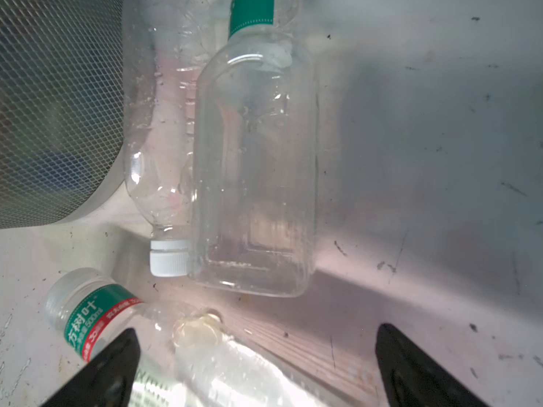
Query: Tell me how to nudge the arm so it's aiming right at the green label seen at (252, 2). [metres] Positive means left and down.
Result: -0.001, -0.112
Query: How much left-right adjustment before the fingers are lined up with the bottle seen at (91, 308) (metres)? Count left as positive.
Result: 0.098
Query: If the gripper moves 0.2 metres in the direction it points, is it still short of the green label seen at (252, 2), or not?
Result: no
Query: How far ahead, along the approach direction, is the bottle seen at (91, 308) from the gripper fingers (metres)?
Result: 0.045
